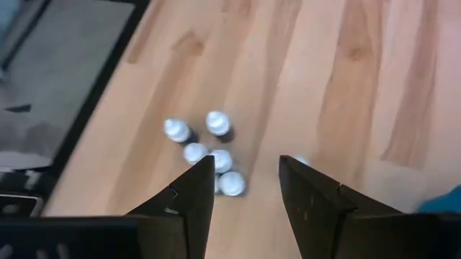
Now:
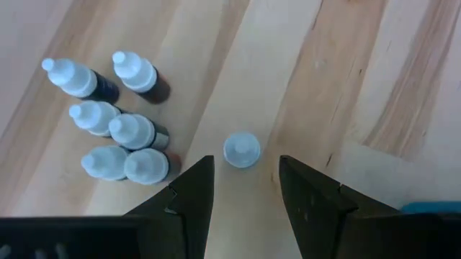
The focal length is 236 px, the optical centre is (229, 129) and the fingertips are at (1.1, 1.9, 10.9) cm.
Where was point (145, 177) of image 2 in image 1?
[231, 192]
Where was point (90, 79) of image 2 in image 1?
[187, 129]
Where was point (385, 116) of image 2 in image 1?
[394, 138]
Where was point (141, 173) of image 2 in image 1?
[228, 189]
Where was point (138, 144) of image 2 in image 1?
[224, 170]
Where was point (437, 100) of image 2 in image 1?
[432, 123]
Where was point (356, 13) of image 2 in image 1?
[360, 67]
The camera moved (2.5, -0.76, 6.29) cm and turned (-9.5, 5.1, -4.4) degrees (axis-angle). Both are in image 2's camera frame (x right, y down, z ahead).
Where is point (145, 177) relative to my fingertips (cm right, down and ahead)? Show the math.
Same point in image 1: (231, 192)
Lens distortion: small
Without the rotation = (231, 192) rotated by (9.5, -5.1, 4.4) degrees = (207, 151)
Shift in x = 207 - 145 = 62 px
Pixels from centre = 207 - 229 = -22 px
Depth = (focal length · move right - pixels from centre · move ahead) / shift = (236 · 2.5 - (-22) · 6.29) / 62 = (590 - (-138.38)) / 62 = 728.38 / 62 = 11.7 cm
Right of the camera = (x - centre x) · depth / focal length = (145 - 229) · 11.7 / 236 = -4.2 cm
Down from the camera = (y - centre y) · depth / focal length = (177 - 129) · 11.7 / 236 = 2.4 cm
Offset = (right, down, depth) - fingertips = (-4.2, 2.4, 11.7) - (1.1, 1.9, 10.9) = (-5.3, 0.5, 0.8) cm
Between the fingers? no
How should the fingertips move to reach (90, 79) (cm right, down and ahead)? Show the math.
Same point in image 1: (187, 129)
Lens distortion: small
Without the rotation = (187, 129) rotated by (9.5, -5.1, 4.4) degrees = (166, 85)
Shift in x = 166 - 90 = 76 px
Pixels from centre = 166 - 229 = -63 px
Depth = (focal length · move right - pixels from centre · move ahead) / shift = (236 · 2.5 - (-63) · 6.29) / 76 = (590 - (-396.27)) / 76 = 986.27 / 76 = 13.0 cm
Right of the camera = (x - centre x) · depth / focal length = (90 - 229) · 13.0 / 236 = -7.7 cm
Down from the camera = (y - centre y) · depth / focal length = (79 - 129) · 13.0 / 236 = -2.8 cm
Offset = (right, down, depth) - fingertips = (-7.7, -2.8, 13.0) - (1.1, 1.9, 10.9) = (-8.8, -4.7, 2.1) cm
Between the fingers? no
